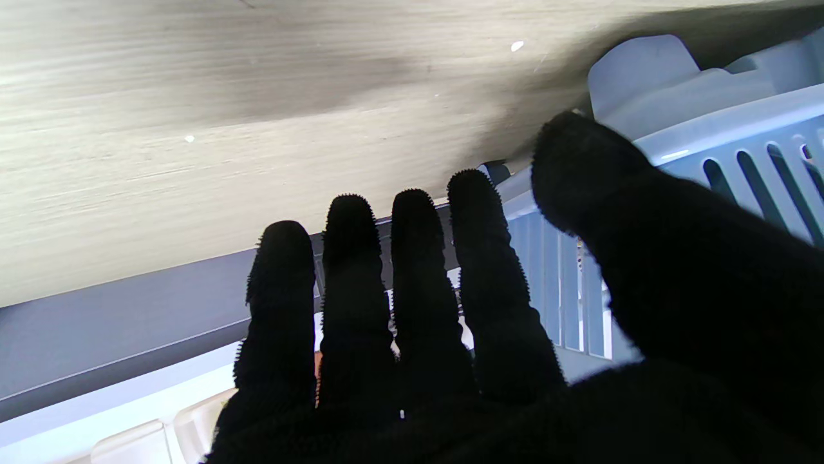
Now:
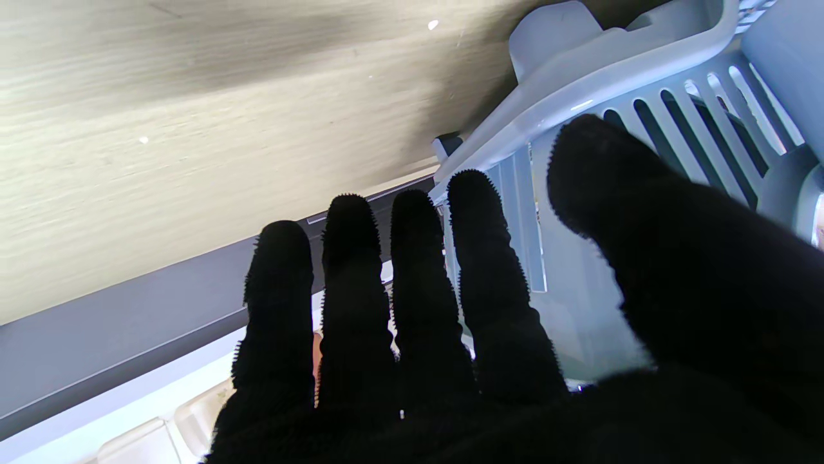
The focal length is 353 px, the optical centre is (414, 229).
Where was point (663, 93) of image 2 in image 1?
[769, 146]
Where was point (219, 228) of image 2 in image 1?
[248, 233]
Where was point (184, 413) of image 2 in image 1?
[184, 418]
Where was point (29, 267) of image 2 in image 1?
[53, 254]
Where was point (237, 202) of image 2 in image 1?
[271, 210]
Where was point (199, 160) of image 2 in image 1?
[242, 165]
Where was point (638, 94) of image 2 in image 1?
[742, 145]
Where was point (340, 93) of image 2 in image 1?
[402, 109]
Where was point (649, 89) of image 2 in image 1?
[754, 141]
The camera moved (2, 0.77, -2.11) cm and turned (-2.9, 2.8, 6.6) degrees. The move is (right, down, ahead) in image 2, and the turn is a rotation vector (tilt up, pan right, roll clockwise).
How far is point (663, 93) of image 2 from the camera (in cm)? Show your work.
Same point in image 1: (769, 146)
Lens distortion: small
Corrected for the turn = (769, 146) rotated by (2.9, -2.8, -6.6) degrees = (729, 93)
Disparity in x = 729 − 663 = 66 px
Pixels from centre = 729 − 414 = 315 px
Depth = (focal length × move right − pixels from centre × move ahead) / disparity = (353 × 2 − 315 × (-2.11)) / 66 = (706 − (-664.65)) / 66 = 1370.65 / 66 = 20.8 cm
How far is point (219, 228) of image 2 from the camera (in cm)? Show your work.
Same point in image 1: (248, 233)
Lens distortion: small
Corrected for the turn = (248, 233) rotated by (2.9, -2.8, -6.6) degrees = (227, 236)
Disparity in x = 227 − 219 = 8 px, too small to triangulate
Estimated depth ≈ 37.2 cm
